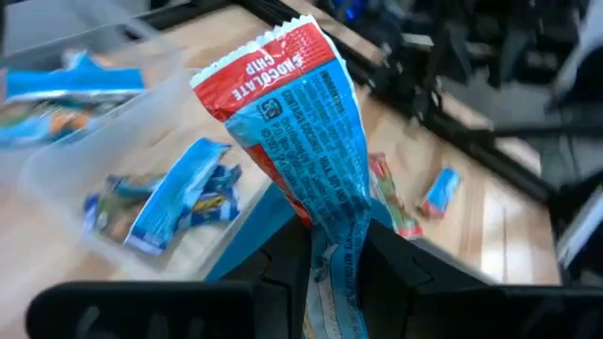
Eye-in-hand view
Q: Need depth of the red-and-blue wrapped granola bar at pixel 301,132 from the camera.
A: The red-and-blue wrapped granola bar at pixel 301,132 has a depth from the camera of 2.9 inches.
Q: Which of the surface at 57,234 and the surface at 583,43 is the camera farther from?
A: Between the surface at 57,234 and the surface at 583,43, the greater distance from the camera belongs to the surface at 583,43.
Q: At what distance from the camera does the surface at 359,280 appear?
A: Seen from the camera, the surface at 359,280 lies at a depth of 3.5 inches.
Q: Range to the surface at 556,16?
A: The distance between the camera and the surface at 556,16 comes out to 12.8 inches.
